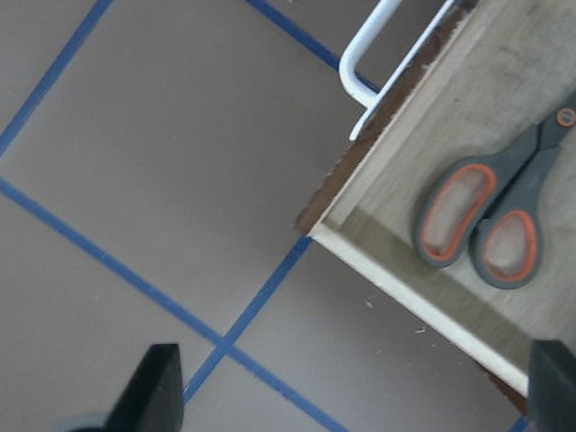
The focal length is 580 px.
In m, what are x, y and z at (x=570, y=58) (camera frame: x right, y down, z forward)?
(0.170, -0.095, 0.340)

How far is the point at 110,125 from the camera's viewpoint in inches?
18.29

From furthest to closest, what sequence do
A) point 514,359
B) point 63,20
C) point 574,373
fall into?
point 63,20
point 514,359
point 574,373

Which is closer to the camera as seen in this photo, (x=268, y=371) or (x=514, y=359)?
(x=514, y=359)

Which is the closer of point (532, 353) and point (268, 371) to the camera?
point (532, 353)

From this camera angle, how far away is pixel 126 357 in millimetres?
482

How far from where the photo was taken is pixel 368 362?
477 millimetres

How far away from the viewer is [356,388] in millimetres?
479

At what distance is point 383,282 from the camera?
0.306m

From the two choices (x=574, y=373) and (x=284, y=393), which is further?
(x=284, y=393)

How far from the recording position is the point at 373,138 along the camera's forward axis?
0.942ft

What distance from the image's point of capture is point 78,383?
1.591 ft

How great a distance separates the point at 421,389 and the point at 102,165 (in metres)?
0.318

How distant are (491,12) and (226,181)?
0.782ft

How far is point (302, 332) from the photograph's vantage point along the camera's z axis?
47.6 centimetres

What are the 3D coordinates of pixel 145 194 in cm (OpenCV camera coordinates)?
(-11.4, -1.7, 46.9)

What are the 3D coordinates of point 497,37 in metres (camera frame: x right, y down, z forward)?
(0.127, -0.108, 0.345)

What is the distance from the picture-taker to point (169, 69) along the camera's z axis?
18.08 inches

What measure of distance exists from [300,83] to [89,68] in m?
0.166

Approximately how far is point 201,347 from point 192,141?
0.168 m

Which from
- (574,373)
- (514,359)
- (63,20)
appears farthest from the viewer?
(63,20)

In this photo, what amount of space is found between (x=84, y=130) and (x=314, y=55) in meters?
0.191

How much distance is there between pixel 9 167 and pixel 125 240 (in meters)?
0.108
